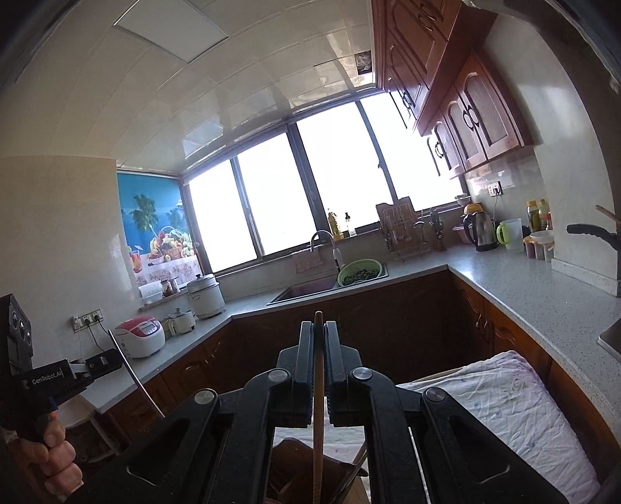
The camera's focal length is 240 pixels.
Need depth of point (483,312) from the camera. Use m. Just the number. Answer: 0.77
Pick the nearer of point (244,150) and point (117,338). Answer: point (117,338)
Say how far point (117,338) is from point (402,350). Use m. Just the number. Answer: 1.75
